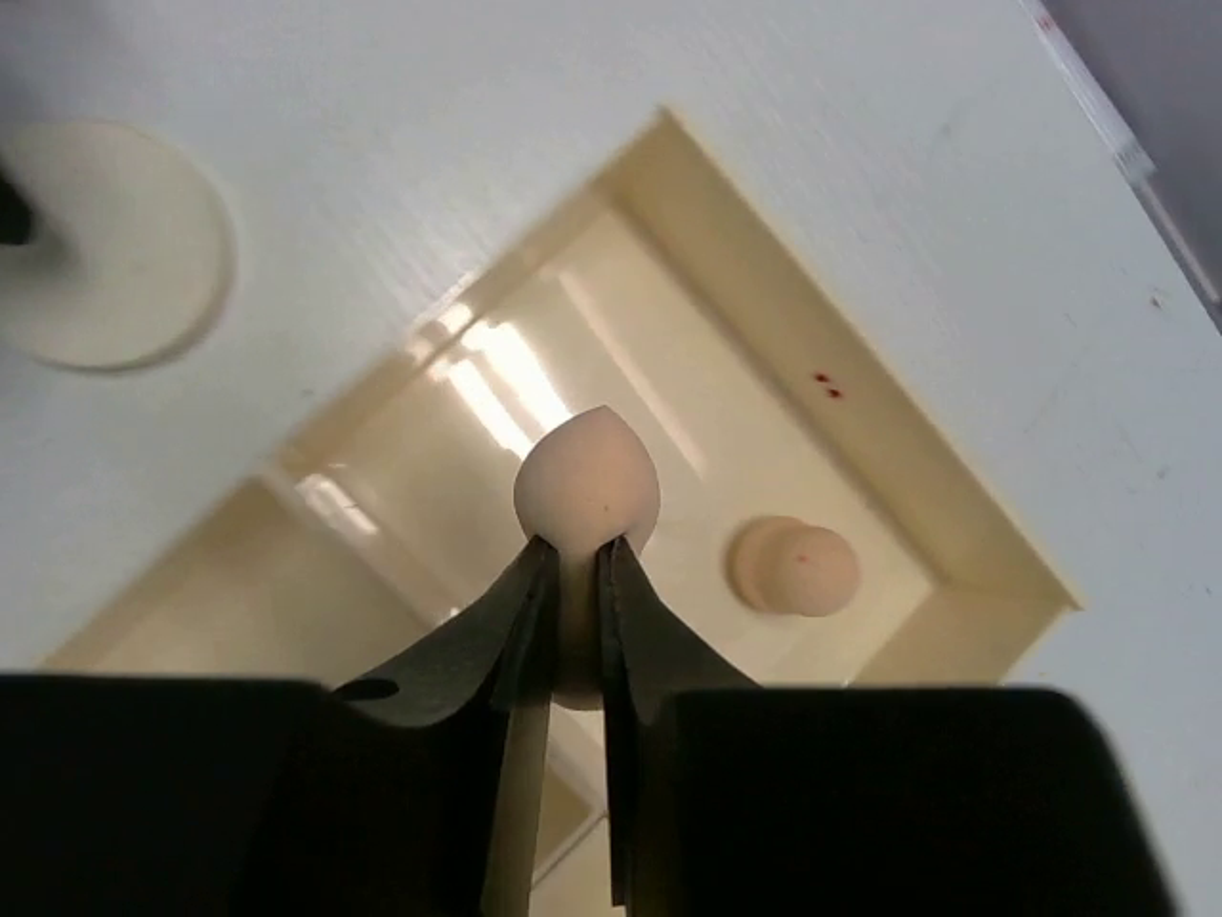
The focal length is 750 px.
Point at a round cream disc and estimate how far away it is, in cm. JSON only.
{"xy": [125, 272], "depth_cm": 26.9}
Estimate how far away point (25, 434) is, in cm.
26.4
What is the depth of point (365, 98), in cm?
28.4
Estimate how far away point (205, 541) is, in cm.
24.9
